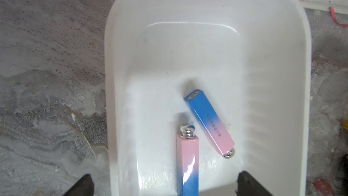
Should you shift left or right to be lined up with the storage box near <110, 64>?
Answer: left
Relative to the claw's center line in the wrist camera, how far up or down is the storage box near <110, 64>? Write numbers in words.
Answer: up: two inches
